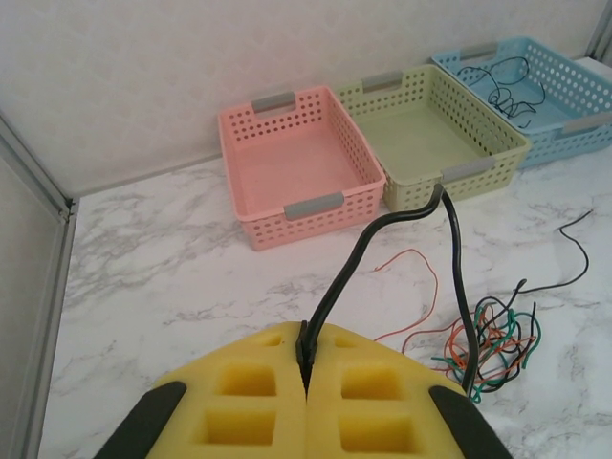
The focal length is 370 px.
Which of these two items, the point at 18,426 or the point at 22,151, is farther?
the point at 22,151

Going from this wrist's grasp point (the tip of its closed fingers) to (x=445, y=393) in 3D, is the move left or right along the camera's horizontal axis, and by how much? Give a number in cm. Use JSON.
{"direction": "right", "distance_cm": 2.3}

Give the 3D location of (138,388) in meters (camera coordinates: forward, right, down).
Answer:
(0.433, -0.194, 0.187)

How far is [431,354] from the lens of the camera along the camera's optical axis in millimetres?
421

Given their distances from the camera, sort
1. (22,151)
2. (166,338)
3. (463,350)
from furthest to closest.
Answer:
(22,151)
(166,338)
(463,350)

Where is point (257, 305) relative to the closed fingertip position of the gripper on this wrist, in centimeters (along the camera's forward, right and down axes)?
(39.5, -6.2, 7.1)

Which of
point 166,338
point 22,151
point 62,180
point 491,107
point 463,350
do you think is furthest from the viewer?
point 62,180

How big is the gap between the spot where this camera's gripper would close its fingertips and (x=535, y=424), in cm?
38.6

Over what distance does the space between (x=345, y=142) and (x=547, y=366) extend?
429 mm

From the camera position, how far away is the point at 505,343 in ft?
1.353

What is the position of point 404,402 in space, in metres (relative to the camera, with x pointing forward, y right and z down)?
(0.061, 0.016, 0.028)

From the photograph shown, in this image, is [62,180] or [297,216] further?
[62,180]

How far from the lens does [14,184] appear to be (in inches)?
24.12

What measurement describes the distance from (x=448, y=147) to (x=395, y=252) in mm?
257

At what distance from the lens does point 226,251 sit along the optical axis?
0.558 m

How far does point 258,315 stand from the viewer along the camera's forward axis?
48.0cm

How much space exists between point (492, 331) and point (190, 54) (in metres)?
0.596

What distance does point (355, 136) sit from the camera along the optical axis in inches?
23.22

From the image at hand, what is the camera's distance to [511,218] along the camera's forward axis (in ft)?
1.767

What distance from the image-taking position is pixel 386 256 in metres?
0.519

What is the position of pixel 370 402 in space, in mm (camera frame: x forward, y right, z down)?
(60, 11, 28)

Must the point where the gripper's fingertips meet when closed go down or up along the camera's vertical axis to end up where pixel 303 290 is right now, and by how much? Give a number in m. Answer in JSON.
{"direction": "down", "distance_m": 0.052}

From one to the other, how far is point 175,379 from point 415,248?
0.490 meters

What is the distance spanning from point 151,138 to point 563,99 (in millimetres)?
766

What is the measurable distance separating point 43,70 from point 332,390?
2.280 feet

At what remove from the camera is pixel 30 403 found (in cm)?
44.4

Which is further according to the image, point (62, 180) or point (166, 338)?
point (62, 180)
